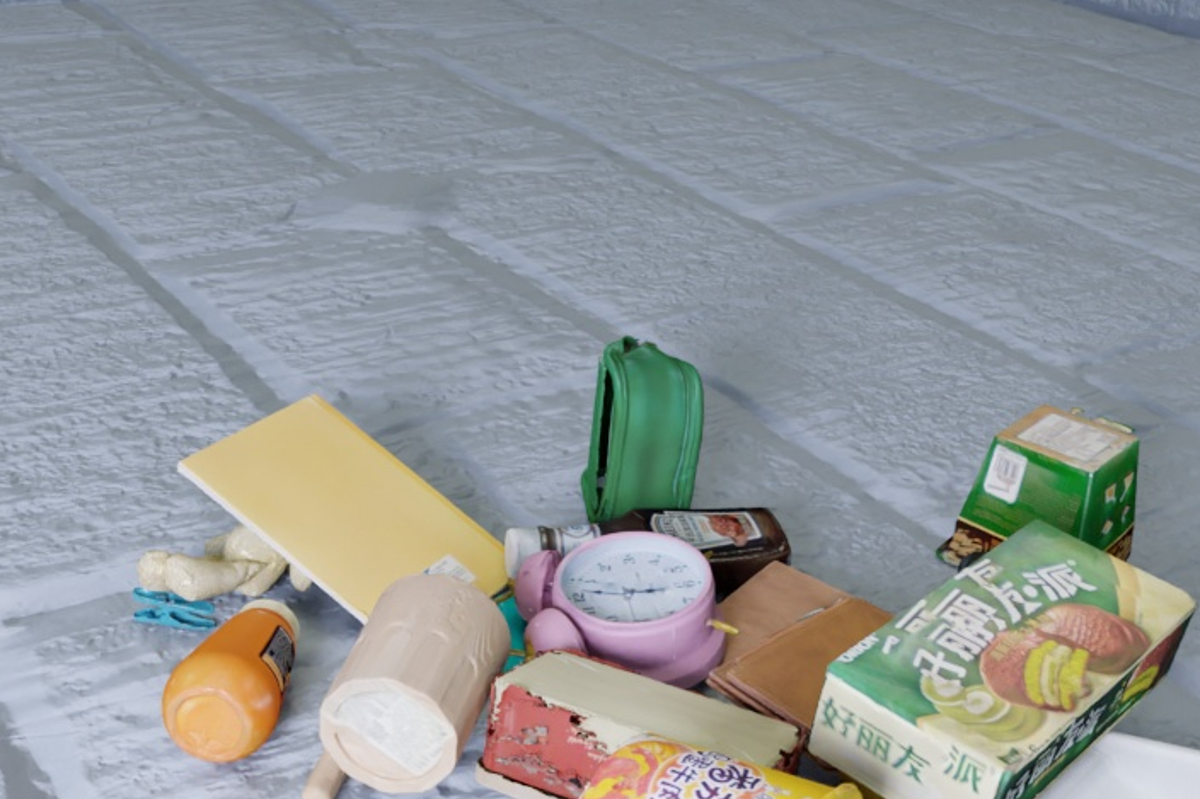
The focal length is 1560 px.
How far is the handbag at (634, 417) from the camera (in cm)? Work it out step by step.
Opposite edges: (630, 336), (602, 522)
True size ≈ 14.0 cm
Apparent size = √((630 - 602)² + (522 - 336)²) = 188 px
Depth = focal length · true size / apparent size = 1560 · 14.0 / 188 = 116.2 cm
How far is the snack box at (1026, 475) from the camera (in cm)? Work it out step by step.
Opposite edges: (937, 549), (1130, 548)
True size ≈ 14.1 cm
Apparent size = √((1130 - 937)² + (549 - 548)²) = 193 px
Depth = focal length · true size / apparent size = 1560 · 14.1 / 193 = 114.0 cm
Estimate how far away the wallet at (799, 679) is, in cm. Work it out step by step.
Opposite edges: (890, 614), (803, 749)
True size ≈ 9.6 cm
Apparent size = √((890 - 803)² + (749 - 614)²) = 161 px
Depth = focal length · true size / apparent size = 1560 · 9.6 / 161 = 93.0 cm
